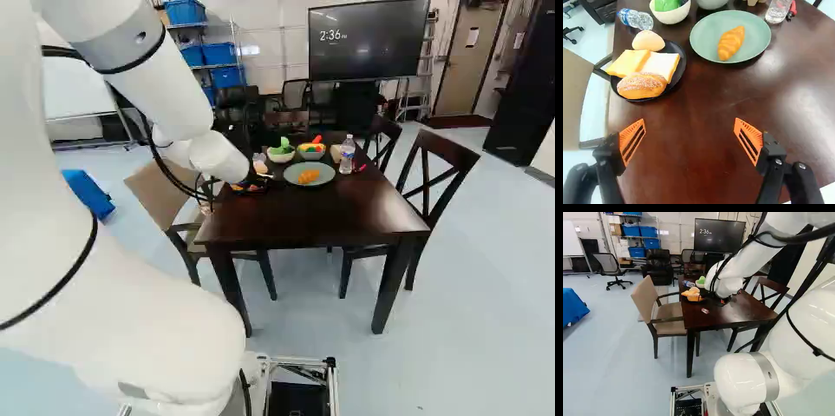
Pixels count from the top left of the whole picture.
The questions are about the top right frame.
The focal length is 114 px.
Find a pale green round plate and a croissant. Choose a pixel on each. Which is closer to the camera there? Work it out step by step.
Pale green round plate: at (702, 41), depth ~ 39.1 cm
Croissant: at (731, 42), depth ~ 32.5 cm
Compare the depths: 32.5 < 39.1
Closer: croissant
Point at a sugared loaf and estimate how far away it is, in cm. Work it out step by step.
Pixel: (642, 86)
Edge pixels: (617, 87), (665, 82)
Apparent span = sqrt((665 - 617)**2 + (87 - 82)**2) = 48 px
Physical span ~ 12.3 cm
Distance from the camera = focal length * physical span / apparent span = 114 * 12.3 / 48 = 29.2 cm
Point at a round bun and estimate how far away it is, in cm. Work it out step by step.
Pixel: (649, 40)
Edge pixels: (633, 39), (664, 41)
Apparent span = sqrt((664 - 633)**2 + (41 - 39)**2) = 31 px
Physical span ~ 9.9 cm
Distance from the camera = focal length * physical span / apparent span = 114 * 9.9 / 31 = 36.4 cm
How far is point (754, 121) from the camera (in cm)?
26.0
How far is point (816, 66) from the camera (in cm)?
29.5
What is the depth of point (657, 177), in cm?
23.9
